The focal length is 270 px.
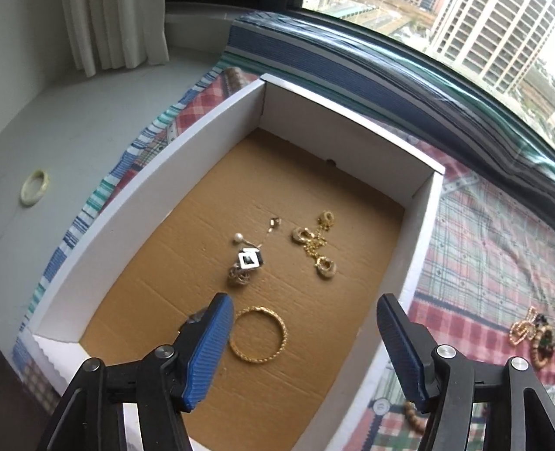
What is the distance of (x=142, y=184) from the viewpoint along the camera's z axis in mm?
263

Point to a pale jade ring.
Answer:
[34,187]

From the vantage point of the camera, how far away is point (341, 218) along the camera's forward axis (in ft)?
1.244

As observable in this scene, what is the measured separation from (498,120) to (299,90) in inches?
16.50

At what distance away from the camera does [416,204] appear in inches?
13.75

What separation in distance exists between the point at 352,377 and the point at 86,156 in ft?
1.760

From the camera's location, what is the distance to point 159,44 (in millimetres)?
502

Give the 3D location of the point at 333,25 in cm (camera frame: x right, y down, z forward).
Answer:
(11.5, -45.7, 48.0)

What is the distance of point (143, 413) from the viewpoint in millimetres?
52

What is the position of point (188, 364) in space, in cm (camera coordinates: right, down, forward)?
(-2.9, 4.3, 7.3)

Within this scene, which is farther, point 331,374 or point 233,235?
point 233,235

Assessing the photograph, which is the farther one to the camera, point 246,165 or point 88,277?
point 246,165

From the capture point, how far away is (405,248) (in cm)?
30.6

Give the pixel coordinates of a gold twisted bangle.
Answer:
(258, 334)

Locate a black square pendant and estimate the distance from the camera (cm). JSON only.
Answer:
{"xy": [246, 260], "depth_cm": 31.2}

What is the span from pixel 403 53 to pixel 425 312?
53.1 cm

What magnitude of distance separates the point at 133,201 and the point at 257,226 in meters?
0.164

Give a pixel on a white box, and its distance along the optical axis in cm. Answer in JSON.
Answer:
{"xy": [140, 184], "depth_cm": 26.1}

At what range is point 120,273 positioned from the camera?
0.991 ft

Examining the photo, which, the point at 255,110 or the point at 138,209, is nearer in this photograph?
the point at 138,209

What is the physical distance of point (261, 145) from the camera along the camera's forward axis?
0.427 m

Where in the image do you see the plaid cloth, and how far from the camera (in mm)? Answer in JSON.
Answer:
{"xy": [493, 245], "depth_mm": 394}
